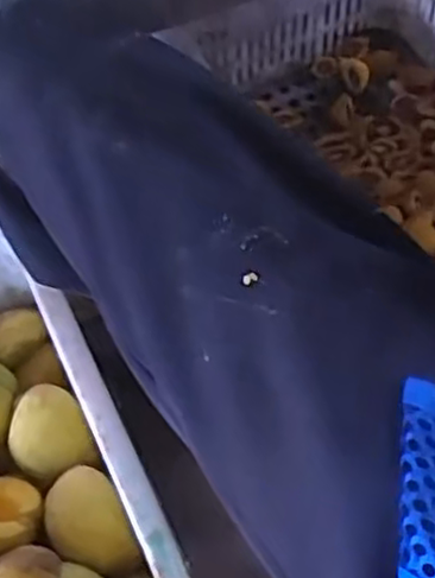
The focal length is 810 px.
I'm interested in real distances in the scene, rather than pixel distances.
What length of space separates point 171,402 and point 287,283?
0.070 m

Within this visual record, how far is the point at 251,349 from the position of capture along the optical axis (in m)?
0.312

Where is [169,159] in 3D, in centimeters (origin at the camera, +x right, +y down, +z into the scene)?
(-2.0, -5.3, 33.4)

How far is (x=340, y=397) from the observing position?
303mm

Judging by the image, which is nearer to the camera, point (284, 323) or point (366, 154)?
point (284, 323)

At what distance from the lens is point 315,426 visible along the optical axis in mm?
300

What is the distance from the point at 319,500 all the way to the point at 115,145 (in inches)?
6.46

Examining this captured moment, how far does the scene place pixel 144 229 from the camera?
0.333m

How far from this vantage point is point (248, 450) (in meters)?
0.314

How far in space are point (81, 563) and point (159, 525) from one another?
0.230 feet

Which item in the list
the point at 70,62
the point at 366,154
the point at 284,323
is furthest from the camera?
the point at 366,154

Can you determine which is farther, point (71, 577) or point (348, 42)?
point (348, 42)

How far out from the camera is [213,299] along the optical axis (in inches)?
12.62

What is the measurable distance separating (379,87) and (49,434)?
1.976 ft

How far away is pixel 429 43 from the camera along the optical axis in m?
0.905

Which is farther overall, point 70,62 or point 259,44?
point 259,44

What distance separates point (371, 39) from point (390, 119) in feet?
0.431

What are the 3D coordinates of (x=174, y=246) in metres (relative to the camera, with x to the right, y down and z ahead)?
(-0.018, -0.017, 0.329)

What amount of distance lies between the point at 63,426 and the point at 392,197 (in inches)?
15.26

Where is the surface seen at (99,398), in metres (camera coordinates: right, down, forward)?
(-0.069, 0.064, 0.472)

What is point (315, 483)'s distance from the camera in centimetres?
30.0

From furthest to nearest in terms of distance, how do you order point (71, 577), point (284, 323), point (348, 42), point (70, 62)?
point (348, 42)
point (71, 577)
point (70, 62)
point (284, 323)

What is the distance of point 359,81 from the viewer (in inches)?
35.07
